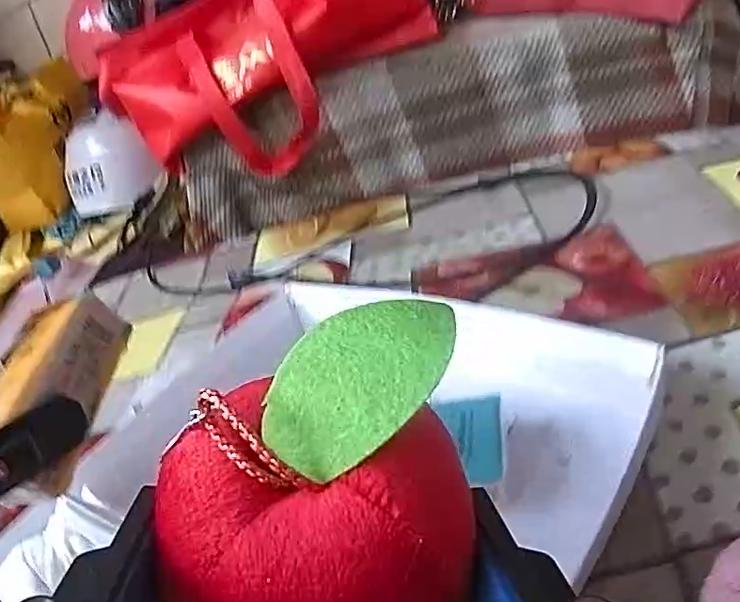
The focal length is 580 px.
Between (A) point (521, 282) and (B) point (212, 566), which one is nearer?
(B) point (212, 566)

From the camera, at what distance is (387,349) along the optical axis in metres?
0.100

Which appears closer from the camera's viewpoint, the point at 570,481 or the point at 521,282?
the point at 570,481

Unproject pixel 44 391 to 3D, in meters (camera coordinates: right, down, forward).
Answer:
(-0.107, 0.029, 0.167)

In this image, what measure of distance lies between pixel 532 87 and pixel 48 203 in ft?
2.360

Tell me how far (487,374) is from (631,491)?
0.328 feet

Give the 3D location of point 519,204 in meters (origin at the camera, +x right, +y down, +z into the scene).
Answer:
(0.127, -0.082, 0.477)

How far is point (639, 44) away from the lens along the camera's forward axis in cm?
51.6

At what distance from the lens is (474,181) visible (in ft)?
1.784

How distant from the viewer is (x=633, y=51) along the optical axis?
52.2 centimetres

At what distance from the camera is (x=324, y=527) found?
0.084 meters

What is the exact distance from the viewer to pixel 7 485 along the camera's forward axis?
126 millimetres

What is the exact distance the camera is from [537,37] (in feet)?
1.806

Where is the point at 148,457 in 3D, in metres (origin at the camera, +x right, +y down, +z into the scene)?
(-0.127, 0.090, 0.308)

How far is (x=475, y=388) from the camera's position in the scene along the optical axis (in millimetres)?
297

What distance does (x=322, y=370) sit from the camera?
100mm

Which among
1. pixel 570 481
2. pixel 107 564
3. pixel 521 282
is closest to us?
pixel 107 564

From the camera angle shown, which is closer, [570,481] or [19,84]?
[570,481]

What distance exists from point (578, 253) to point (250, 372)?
0.236 m

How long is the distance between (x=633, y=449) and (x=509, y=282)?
0.204 metres

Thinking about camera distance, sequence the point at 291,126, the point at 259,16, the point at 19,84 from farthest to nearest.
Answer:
1. the point at 19,84
2. the point at 291,126
3. the point at 259,16

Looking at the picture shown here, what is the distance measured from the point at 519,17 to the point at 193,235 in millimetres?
487

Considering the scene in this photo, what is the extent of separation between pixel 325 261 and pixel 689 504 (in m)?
0.359
